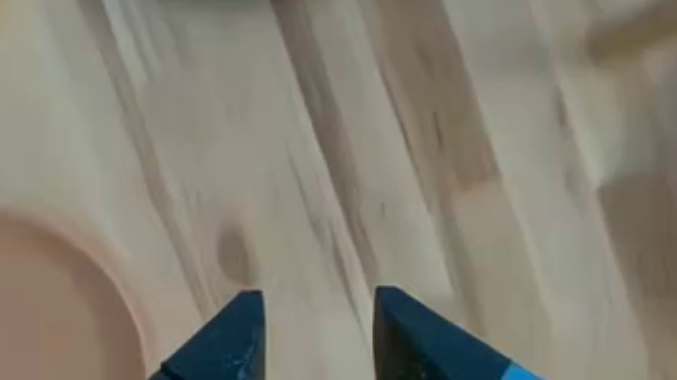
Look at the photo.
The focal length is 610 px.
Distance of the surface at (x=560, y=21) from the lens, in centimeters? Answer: 34.8 cm
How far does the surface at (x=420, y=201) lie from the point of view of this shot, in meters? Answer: 0.346 m
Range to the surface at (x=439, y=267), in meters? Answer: 0.347 m
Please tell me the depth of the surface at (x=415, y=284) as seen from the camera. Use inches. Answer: 13.7 in
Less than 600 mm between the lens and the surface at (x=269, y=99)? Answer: yes
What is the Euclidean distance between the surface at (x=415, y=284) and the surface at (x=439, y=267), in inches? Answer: 0.6 in
